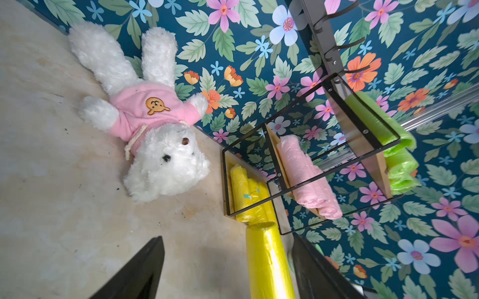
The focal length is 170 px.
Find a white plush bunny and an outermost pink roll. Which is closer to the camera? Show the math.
White plush bunny: pixel (145, 115), depth ≈ 28.3 cm
Outermost pink roll: pixel (315, 195), depth ≈ 34.9 cm
Compare the depths: 28.3 < 34.9
Answer: white plush bunny
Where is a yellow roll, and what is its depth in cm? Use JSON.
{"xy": [242, 196], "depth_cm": 45.1}
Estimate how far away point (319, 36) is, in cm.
37.5
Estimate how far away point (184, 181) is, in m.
0.281
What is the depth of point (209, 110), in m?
0.534
